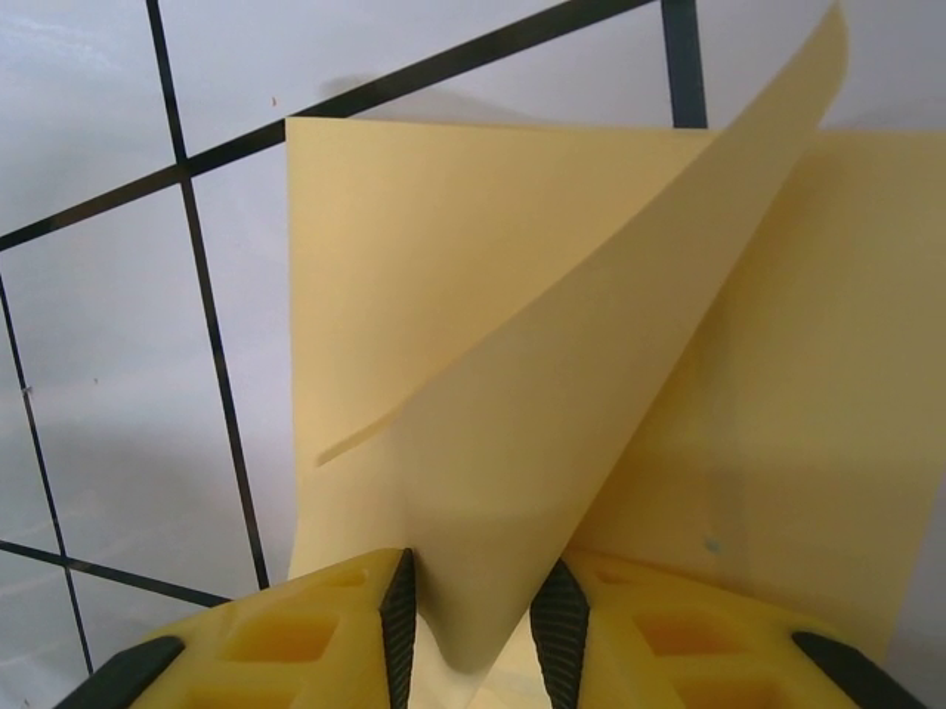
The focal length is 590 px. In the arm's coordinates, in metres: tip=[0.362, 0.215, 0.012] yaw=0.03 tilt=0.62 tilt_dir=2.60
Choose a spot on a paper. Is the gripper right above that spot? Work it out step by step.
Paper: pixel (487, 370)
Where the gripper would land: (485, 576)
Error right in the image ~ 0.005 m
Error up in the image ~ 0.035 m
Image right, in the arm's axes = (cos(yaw), sin(yaw)) = (cos(0.03), sin(0.03)) = (1.000, 0.030)
Image up, in the arm's axes = (-sin(yaw), cos(yaw)) = (-0.030, 1.000)
Move = error right * image right + error up * image up = 0.005 * (1.000, 0.030) + 0.035 * (-0.030, 1.000) = (0.004, 0.035) m
Goal = tip + move = (0.362, 0.215) + (0.004, 0.035) = (0.366, 0.250) m
Length of the move = sqrt(0.004**2 + 0.035**2) = 0.035 m
Lined up (within 0.02 m)? 0.035 >= 0.02, so no
